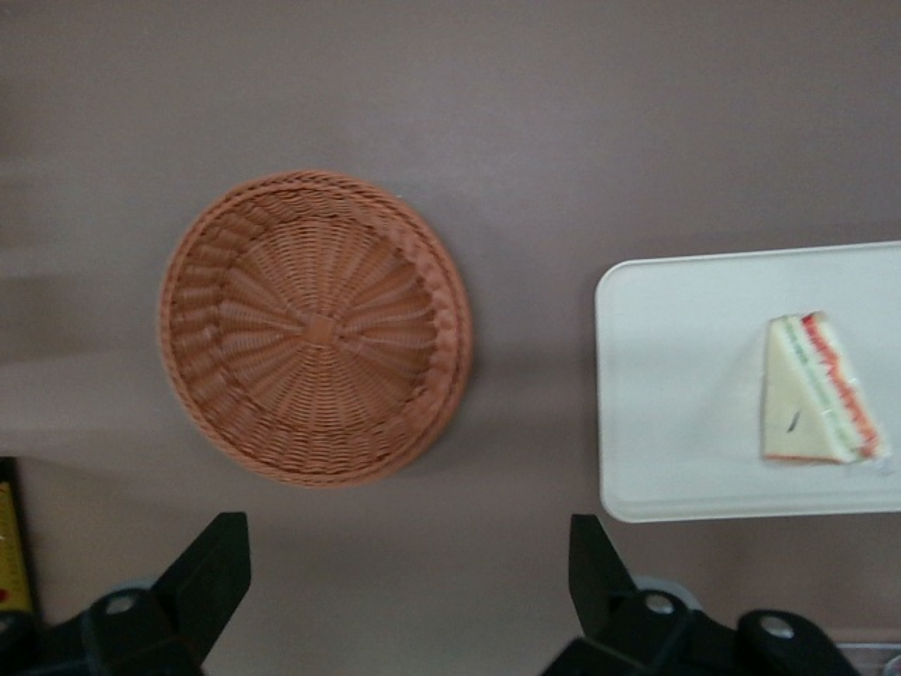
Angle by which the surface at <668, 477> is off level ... 0°
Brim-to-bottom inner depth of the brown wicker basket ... 0.04 m
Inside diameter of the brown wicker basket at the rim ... 0.27 m
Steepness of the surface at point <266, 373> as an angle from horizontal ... 1°
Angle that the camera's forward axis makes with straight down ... 10°
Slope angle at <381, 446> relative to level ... 56°
